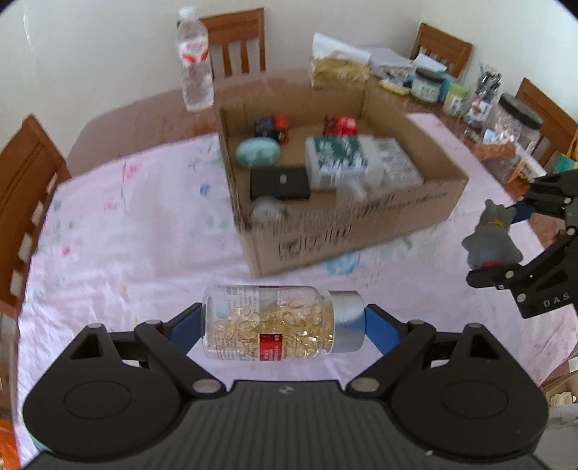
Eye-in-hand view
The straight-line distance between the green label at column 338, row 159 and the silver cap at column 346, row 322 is twenty centimetres.
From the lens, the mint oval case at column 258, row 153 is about thirty-three centimetres away.
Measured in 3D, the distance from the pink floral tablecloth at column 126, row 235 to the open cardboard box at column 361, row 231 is twenty-seven centimetres.
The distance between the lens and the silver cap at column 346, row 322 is thirteen centimetres.
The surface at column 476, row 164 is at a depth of thirty-eight centimetres.
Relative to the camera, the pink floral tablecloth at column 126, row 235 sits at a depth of twenty-nine centimetres.
